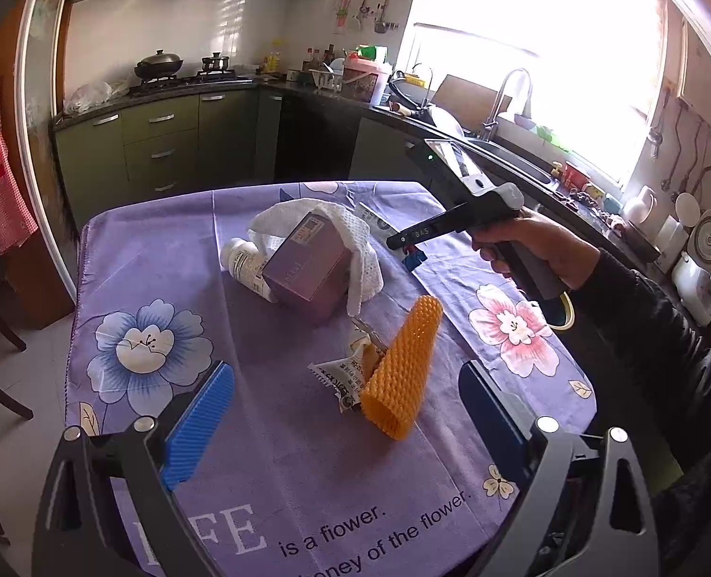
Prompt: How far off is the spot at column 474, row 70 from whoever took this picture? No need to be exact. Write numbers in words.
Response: one hundred eighteen centimetres

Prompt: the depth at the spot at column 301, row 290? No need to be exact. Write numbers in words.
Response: twenty-four centimetres

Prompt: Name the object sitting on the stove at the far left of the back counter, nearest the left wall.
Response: A lidded dark pan

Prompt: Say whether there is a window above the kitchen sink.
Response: Yes, there is.

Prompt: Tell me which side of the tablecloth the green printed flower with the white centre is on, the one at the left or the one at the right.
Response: Neither printed flower is green; the one on the left is blue and the one on the right is pink.

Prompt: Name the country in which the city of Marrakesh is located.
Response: Marrakesh is located in Morocco.

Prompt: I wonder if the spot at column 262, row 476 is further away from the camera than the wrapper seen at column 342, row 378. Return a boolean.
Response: false

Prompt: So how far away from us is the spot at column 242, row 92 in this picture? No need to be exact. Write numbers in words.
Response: one hundred thirty-eight centimetres

